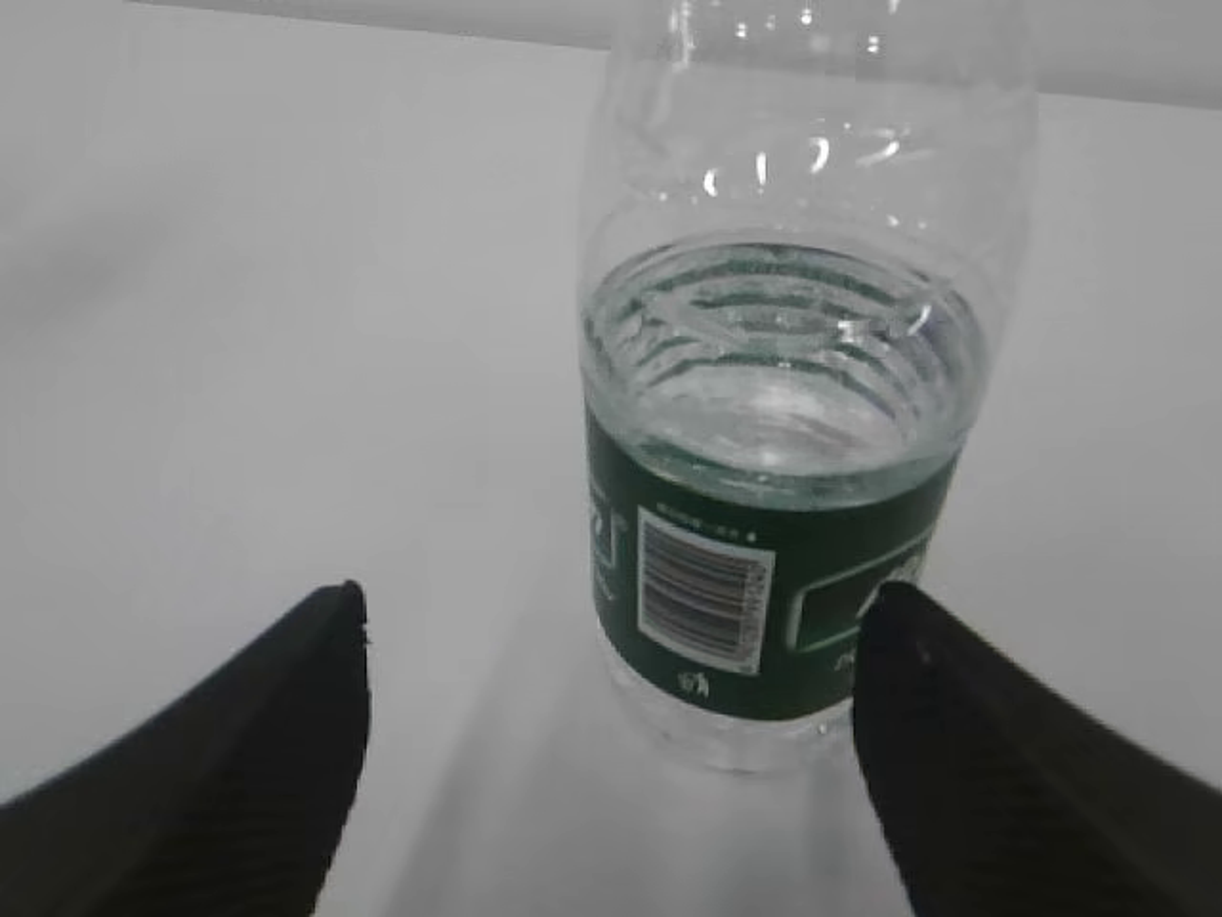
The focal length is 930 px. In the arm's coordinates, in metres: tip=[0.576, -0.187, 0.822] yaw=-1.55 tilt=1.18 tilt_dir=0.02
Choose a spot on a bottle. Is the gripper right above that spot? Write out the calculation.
Bottle: pixel (804, 205)
Where the gripper would land: (601, 829)
Error right in the picture ~ 0.077 m
Error up in the picture ~ 0.220 m
Picture right, in the arm's axes = (cos(yaw), sin(yaw)) = (cos(-1.55), sin(-1.55)) = (0.021, -1.000)
Picture up, in the arm's axes = (-sin(yaw), cos(yaw)) = (1.000, 0.021)
Move = error right * picture right + error up * picture up = 0.077 * (0.021, -1.000) + 0.220 * (1.000, 0.021) = (0.222, -0.072) m
Target = tip + move = (0.576, -0.187) + (0.222, -0.072) = (0.798, -0.259) m
Length of the move = sqrt(0.222**2 + (-0.072)**2) = 0.233 m
Lined up (within 0.02 m)? 0.233 >= 0.02, so no
